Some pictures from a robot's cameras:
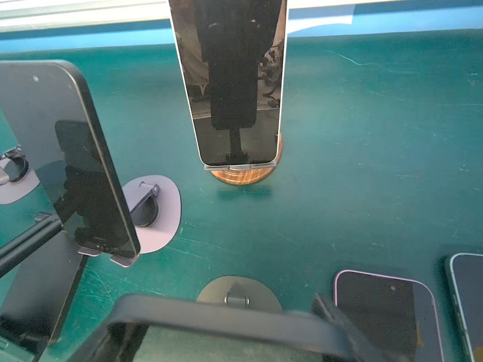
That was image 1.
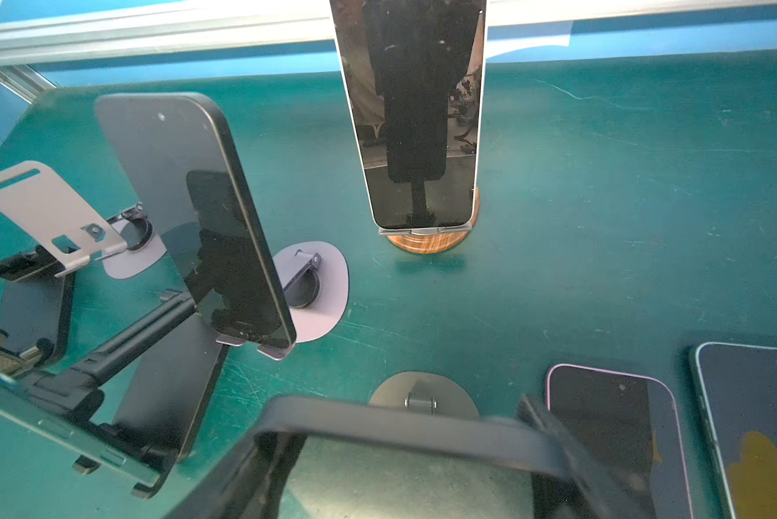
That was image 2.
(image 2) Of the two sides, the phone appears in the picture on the left.
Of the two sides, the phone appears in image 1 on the left.
